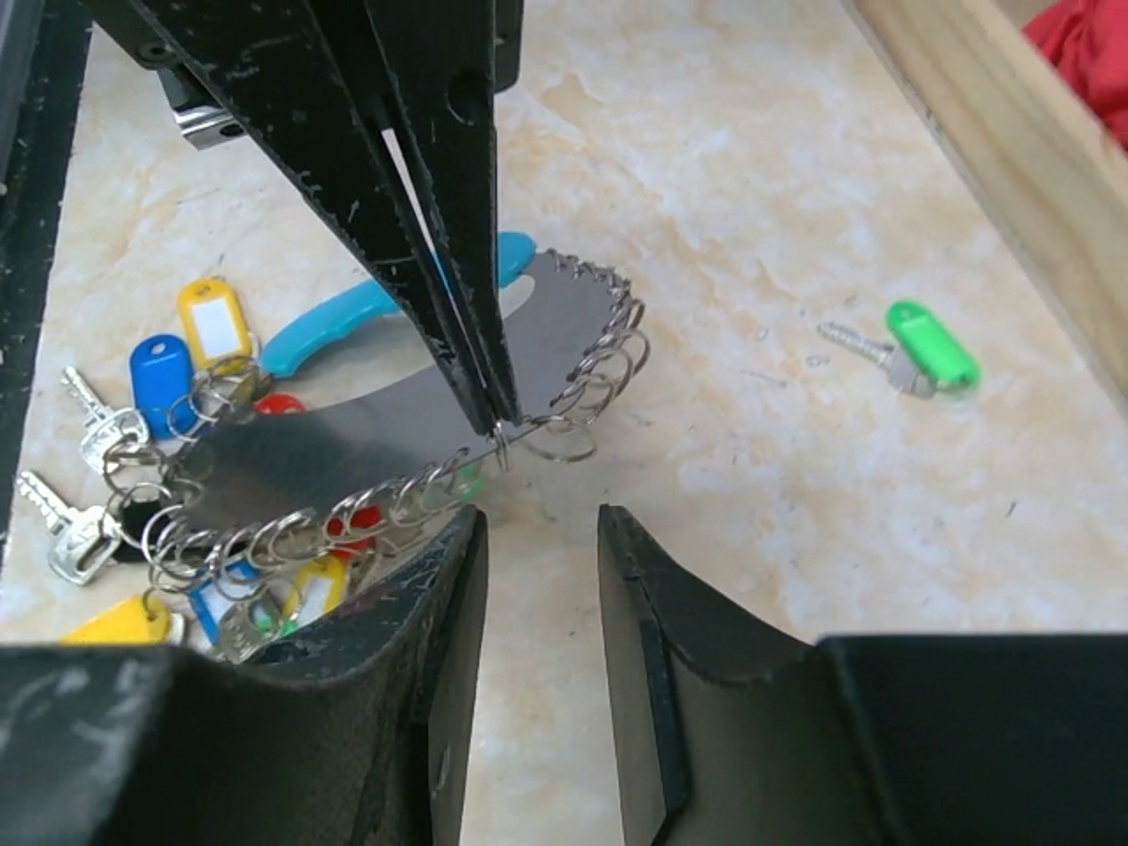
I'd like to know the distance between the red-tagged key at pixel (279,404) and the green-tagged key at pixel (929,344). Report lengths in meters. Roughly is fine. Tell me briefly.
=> My estimate is 0.26m.
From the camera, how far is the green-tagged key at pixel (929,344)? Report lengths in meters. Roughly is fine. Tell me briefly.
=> Close to 0.29m.
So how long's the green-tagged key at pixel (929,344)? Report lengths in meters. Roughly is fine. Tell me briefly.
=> Best guess, 0.05m.
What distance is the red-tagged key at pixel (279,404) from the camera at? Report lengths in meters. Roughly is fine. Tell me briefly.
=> Depth: 0.26m.
